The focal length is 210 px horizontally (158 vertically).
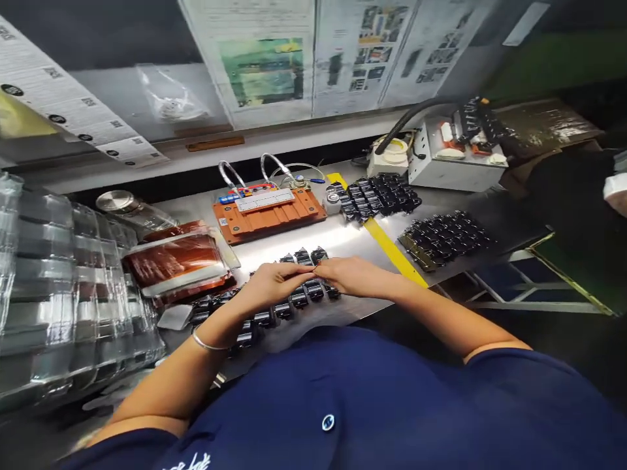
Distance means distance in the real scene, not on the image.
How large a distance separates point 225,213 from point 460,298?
1.471 meters

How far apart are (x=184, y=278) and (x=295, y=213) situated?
372 millimetres

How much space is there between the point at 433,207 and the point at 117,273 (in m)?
0.972

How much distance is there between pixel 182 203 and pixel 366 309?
764 mm

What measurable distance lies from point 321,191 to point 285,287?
55.1cm

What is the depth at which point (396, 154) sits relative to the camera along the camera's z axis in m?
0.706

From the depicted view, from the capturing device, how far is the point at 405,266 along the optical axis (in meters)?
0.637

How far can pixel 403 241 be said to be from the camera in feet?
2.188

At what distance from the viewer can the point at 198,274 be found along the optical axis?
568mm

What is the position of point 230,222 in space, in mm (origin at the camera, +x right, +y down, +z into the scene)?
(-237, -47, 617)

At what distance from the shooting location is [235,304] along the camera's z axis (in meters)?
0.284

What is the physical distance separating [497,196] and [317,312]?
0.917 meters

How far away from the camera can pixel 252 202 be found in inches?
24.39

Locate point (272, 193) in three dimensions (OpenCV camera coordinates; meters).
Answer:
(-0.124, -0.166, 0.636)

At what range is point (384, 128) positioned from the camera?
2.298ft

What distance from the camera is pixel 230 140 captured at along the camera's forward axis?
0.579 metres

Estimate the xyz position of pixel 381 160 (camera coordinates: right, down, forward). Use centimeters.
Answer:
(23.7, -34.4, 69.1)

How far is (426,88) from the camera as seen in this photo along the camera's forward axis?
57.8 cm
